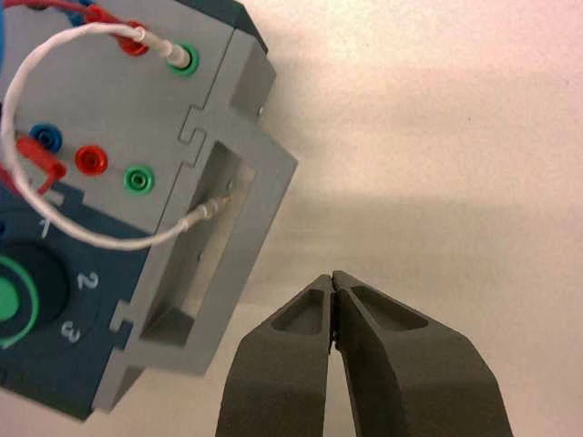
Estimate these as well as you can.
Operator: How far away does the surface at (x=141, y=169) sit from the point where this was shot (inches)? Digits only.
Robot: 6.9
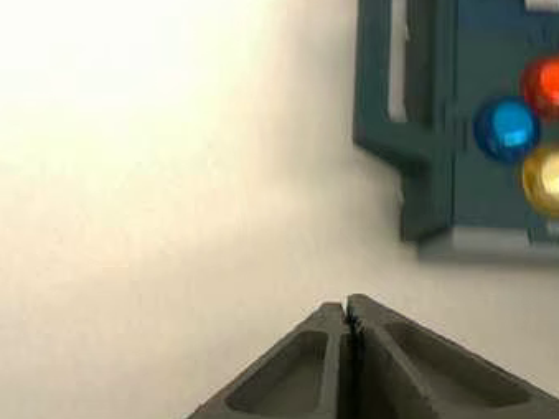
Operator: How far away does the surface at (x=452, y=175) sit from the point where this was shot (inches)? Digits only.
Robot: 13.3
